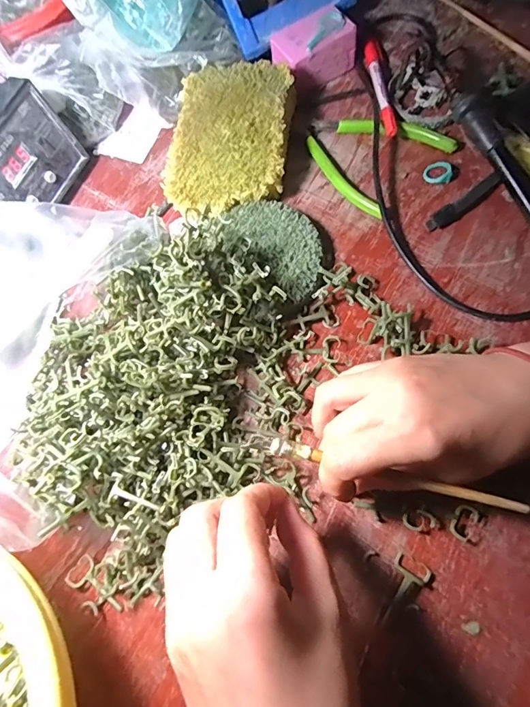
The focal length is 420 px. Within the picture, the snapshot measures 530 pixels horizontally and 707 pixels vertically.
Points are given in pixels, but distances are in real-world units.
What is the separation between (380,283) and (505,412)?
0.146 m

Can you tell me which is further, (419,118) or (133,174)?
(133,174)

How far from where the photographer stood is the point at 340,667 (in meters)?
0.166

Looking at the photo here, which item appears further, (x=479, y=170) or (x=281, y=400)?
(x=479, y=170)

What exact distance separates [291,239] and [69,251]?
18.1 centimetres

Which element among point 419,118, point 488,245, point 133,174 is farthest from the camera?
point 133,174

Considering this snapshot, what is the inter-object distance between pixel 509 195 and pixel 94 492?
0.374 metres

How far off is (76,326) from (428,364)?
25.2 cm

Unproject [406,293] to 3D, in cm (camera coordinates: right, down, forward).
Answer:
(10.8, -4.6, 32.3)

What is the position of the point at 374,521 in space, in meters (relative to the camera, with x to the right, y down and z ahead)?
(0.071, 0.108, 0.272)

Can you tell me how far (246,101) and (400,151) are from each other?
14.0 cm

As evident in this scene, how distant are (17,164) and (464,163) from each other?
1.222 ft

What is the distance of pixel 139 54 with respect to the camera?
0.360m

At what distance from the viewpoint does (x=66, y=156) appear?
381 mm

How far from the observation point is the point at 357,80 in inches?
15.82

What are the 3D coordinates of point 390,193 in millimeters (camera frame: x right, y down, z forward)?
(105, -135, 356)

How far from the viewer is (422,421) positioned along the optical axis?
8.14 inches

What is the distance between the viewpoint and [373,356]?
1.017 feet

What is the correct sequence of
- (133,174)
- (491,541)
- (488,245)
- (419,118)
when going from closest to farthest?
(491,541) < (488,245) < (419,118) < (133,174)

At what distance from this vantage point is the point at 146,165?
16.05 inches

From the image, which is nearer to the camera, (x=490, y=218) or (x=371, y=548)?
(x=371, y=548)

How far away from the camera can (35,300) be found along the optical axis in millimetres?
346

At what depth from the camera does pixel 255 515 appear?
0.629 ft
